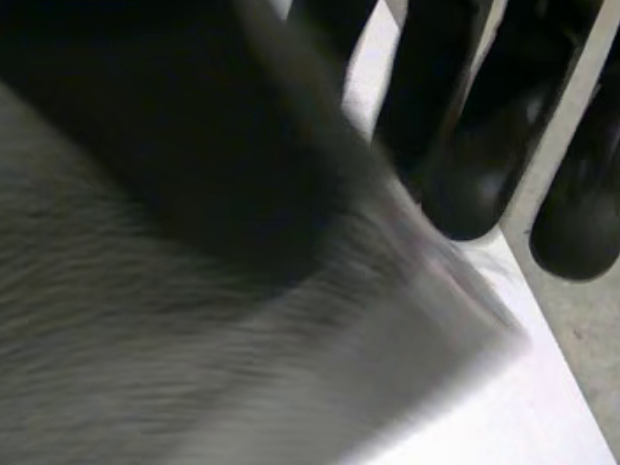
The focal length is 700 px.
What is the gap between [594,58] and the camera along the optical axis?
50.7cm

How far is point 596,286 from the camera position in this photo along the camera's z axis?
544mm

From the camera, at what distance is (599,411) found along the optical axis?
56.2 centimetres

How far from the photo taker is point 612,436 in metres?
0.56

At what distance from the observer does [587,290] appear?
0.55 meters

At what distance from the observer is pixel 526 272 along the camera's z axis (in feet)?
1.85
